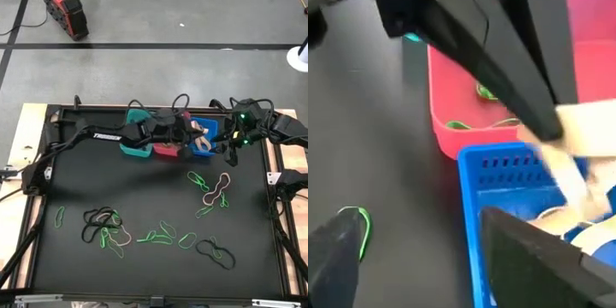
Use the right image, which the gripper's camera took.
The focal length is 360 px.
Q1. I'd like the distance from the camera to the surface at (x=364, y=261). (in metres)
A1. roughly 0.260 metres

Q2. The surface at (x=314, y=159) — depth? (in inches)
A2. roughly 11.5 inches

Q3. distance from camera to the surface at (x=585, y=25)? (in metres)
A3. roughly 0.341 metres

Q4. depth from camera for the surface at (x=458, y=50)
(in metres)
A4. roughly 0.131 metres

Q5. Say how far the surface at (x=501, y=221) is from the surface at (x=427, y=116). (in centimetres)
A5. roughly 23.0 centimetres

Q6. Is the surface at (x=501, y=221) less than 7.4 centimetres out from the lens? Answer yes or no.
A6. no

